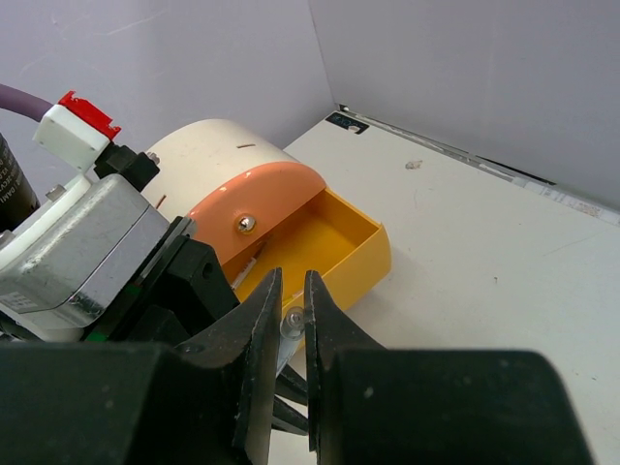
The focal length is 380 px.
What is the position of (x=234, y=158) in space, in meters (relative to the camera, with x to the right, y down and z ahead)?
(-0.075, -0.080, 0.379)

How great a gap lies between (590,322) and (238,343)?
0.490m

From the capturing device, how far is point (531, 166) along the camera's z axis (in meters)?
0.609

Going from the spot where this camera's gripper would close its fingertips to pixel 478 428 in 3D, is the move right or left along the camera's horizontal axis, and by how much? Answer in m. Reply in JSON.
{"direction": "right", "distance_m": 0.020}

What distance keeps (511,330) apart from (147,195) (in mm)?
439

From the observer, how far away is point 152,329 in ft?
0.466

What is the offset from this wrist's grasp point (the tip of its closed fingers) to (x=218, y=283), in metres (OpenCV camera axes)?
(-0.036, 0.004, 0.026)

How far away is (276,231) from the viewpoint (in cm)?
50.8

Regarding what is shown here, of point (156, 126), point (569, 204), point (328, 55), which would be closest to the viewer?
point (569, 204)

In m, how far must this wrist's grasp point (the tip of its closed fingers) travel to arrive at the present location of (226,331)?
0.064

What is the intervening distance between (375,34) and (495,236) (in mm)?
413

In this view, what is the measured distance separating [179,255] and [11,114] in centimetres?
55.2

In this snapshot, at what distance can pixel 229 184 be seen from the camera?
37.1cm

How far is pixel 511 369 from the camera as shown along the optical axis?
0.033 m

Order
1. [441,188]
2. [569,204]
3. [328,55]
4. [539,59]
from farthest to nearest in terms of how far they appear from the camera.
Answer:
[328,55], [441,188], [569,204], [539,59]

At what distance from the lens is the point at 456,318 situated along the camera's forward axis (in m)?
0.473

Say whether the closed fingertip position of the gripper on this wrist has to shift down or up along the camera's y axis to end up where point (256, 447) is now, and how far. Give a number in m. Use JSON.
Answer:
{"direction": "down", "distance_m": 0.029}

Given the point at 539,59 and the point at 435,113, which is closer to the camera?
the point at 539,59

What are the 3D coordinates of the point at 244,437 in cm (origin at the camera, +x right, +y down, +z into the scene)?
(-1.2, 3.7, 6.9)

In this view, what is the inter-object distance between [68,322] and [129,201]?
0.044m

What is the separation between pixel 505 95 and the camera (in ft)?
1.858

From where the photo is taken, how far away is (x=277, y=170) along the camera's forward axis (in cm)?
39.8

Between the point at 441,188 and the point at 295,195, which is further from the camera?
the point at 441,188

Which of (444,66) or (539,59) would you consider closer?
(539,59)

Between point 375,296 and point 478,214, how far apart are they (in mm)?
199

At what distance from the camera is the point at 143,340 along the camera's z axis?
13.9 centimetres

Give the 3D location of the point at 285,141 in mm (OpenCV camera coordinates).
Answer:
(-57, -221, 871)
